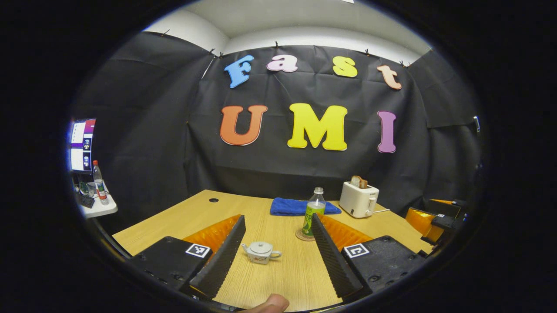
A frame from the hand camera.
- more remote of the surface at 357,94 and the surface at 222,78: the surface at 222,78
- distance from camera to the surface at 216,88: 85.7 cm
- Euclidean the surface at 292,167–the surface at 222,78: 95.0 cm
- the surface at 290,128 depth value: 77.2 cm
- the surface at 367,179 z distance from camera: 69.3 cm
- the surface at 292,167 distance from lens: 75.5 cm
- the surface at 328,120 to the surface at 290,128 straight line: 22.7 cm
